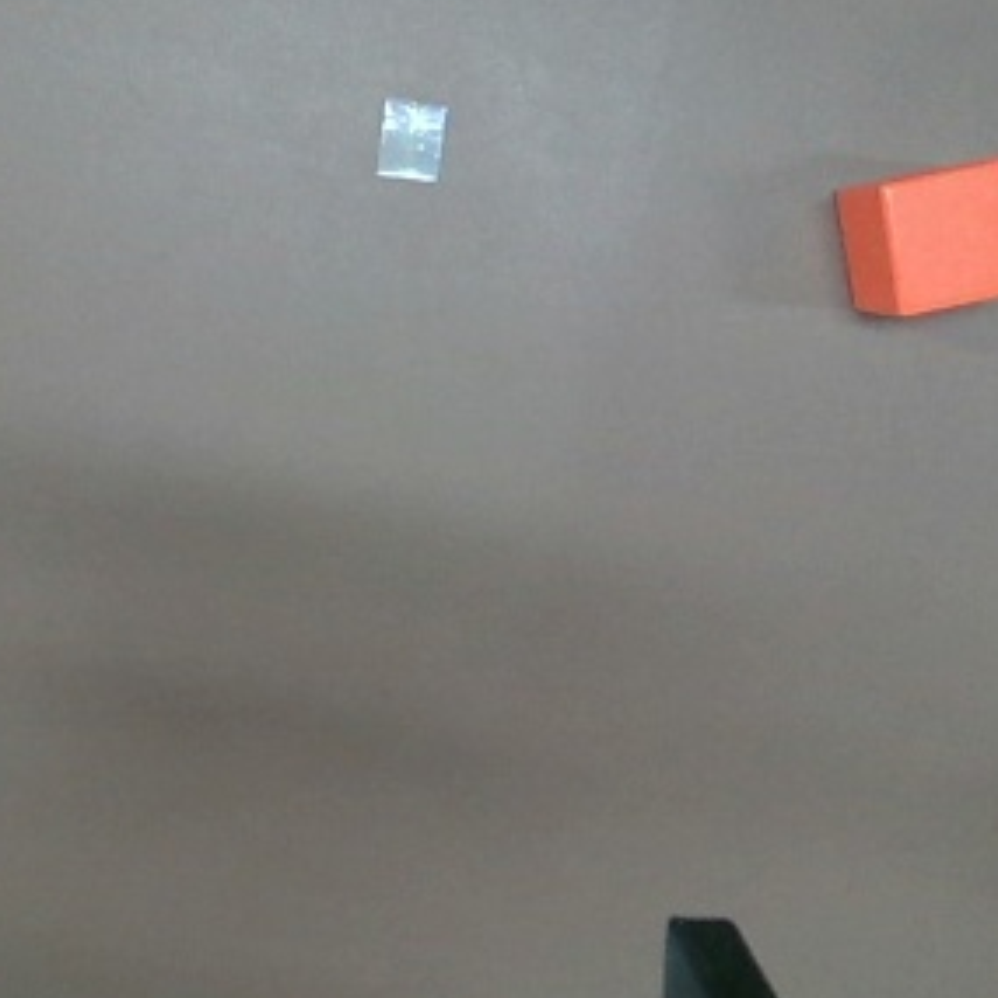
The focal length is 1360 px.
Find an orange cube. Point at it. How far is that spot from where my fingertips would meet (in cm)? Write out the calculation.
Where the fingertips would meet: at (268, 948), depth ≈ 16.4 cm
Orange cube: at (940, 243), depth ≈ 49.1 cm
Ahead = object depth - fingertip depth = 49.1 - 16.4 = 32.7 cm
Right of the fingertips ≈ 22.3 cm
Down from the fingertips ≈ -13.2 cm
Distance = sqrt(ahead^2 + right^2 + down^2) = sqrt(32.7^2 + 22.3^2 + (-13.2)^2) = 41.7 cm
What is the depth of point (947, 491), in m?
0.551
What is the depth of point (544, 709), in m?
0.563
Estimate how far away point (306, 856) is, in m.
0.571
